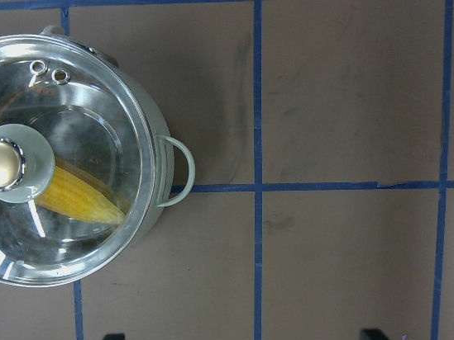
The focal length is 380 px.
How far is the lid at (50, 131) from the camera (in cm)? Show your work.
True size: about 23.5 cm
Edges: (50, 35), (50, 284)
Size in the image = 284 - 35 = 249 px
Depth = focal length * true size / size in the image = 380 * 23.5 / 249 = 35.9 cm
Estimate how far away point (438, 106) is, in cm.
48.0
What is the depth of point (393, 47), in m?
0.47
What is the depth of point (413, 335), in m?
0.51
